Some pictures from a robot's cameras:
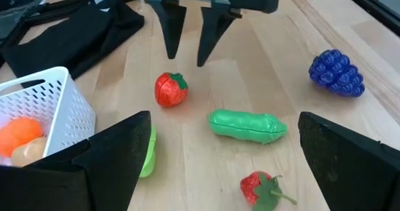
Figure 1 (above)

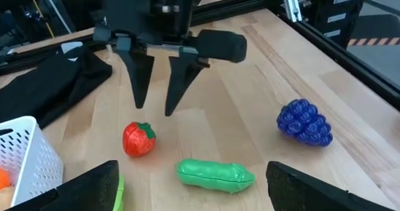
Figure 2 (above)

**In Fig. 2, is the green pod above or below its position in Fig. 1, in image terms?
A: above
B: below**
B: below

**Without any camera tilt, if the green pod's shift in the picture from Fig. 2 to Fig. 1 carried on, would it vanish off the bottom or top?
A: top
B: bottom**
A: top

